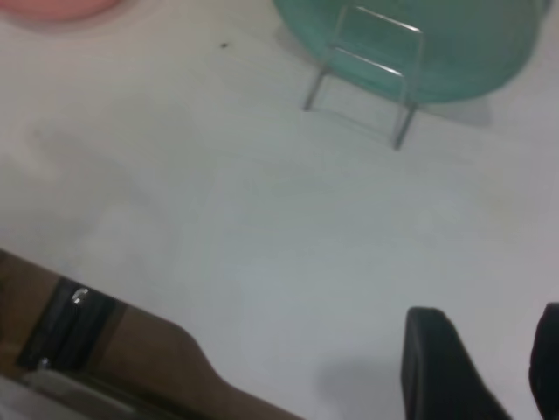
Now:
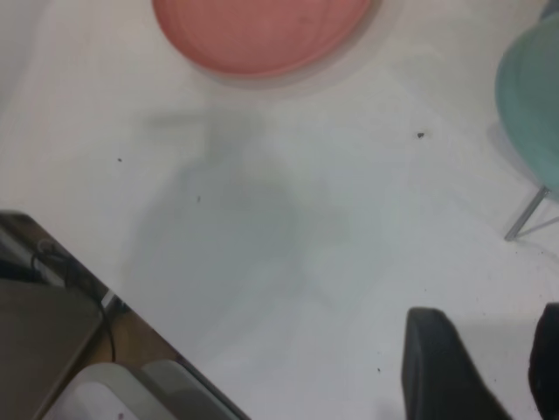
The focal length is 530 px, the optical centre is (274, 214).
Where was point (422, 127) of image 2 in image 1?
[223, 39]
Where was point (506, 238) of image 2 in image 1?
[303, 109]
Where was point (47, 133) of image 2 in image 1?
out of view
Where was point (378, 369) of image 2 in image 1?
[229, 232]
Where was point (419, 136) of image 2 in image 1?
[222, 46]
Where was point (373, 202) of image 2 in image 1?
[197, 104]
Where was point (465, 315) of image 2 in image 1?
[286, 173]
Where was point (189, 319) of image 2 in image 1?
[49, 240]
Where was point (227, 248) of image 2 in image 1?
[74, 169]
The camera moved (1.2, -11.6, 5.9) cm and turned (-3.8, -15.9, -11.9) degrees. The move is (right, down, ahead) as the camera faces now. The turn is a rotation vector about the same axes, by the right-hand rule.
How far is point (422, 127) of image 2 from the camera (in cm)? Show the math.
Same point in image 1: (223, 39)
Lens distortion: small
Without the rotation = (223, 39) rotated by (3.8, 15.9, 11.9) degrees = (414, 3)
Disparity in y = 3 - 127 = -124 px
Pixels from centre = 3 - 214 = -211 px
Depth = (focal length * move down - pixels from centre * move ahead) / disparity = (530 * (-11.6) - (-211) * 5.9) / (-124) = (-6148 - (-1244.9)) / (-124) = -4903.1 / (-124) = 39.5 cm
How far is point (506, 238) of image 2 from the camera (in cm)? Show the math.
Same point in image 1: (303, 109)
Lens distortion: small
Without the rotation = (303, 109) rotated by (3.8, 15.9, 11.9) degrees = (485, 89)
Disparity in y = 89 - 238 = -149 px
Pixels from centre = 89 - 214 = -125 px
Depth = (focal length * move down - pixels from centre * move ahead) / disparity = (530 * (-11.6) - (-125) * 5.9) / (-149) = (-6148 - (-737.5)) / (-149) = -5410.5 / (-149) = 36.3 cm
